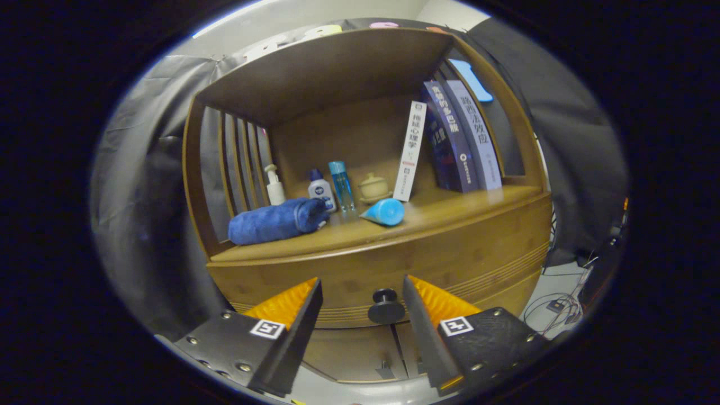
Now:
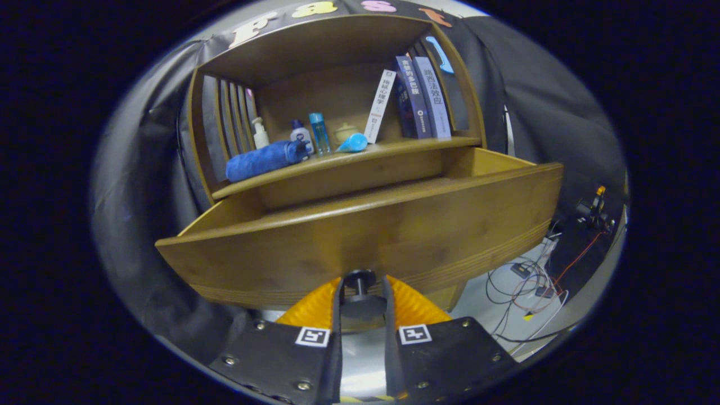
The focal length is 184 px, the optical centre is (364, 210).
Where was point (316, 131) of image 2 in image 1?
[338, 185]
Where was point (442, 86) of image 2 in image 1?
[484, 118]
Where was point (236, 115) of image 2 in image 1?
[245, 159]
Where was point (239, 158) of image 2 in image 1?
[242, 219]
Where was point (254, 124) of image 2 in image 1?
[267, 171]
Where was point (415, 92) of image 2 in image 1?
[454, 129]
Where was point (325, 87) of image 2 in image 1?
[347, 128]
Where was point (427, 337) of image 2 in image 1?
on the gripper
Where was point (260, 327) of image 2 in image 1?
on the gripper
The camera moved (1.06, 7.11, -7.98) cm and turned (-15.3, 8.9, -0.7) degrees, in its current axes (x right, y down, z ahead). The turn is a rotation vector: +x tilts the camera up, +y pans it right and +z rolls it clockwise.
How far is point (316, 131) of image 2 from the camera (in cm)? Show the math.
Match in image 1: (338, 185)
Lens distortion: too large to triangulate
Depth by eye ≈ 49.5 cm
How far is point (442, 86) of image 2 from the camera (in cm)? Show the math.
Match in image 1: (484, 118)
Lens distortion: too large to triangulate
Depth by eye ≈ 30.1 cm
